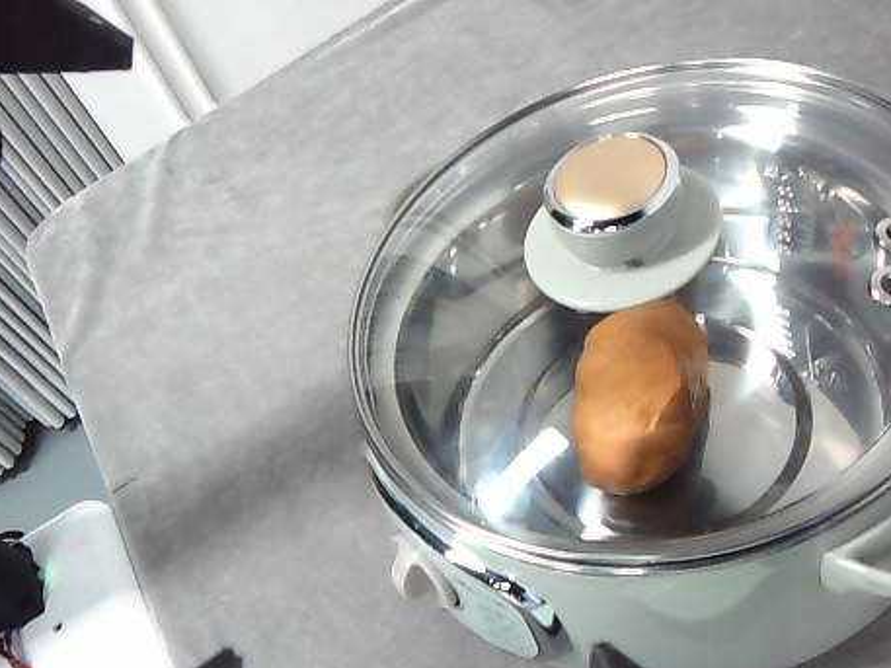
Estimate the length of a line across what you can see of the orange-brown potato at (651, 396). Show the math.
Real size: about 5.6 cm
Endpoints: (576, 396), (706, 396)
Size in the image = 706 - 576 = 130 px
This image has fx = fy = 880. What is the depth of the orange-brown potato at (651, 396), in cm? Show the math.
Distance = focal length * real size / size in the image = 880 * 5.6 / 130 = 37.9 cm
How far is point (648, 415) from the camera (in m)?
0.359
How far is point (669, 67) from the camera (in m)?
0.383
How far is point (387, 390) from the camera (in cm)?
37.8
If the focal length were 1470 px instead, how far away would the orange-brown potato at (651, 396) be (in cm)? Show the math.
Distance = focal length * real size / size in the image = 1470 * 5.6 / 130 = 63.3 cm
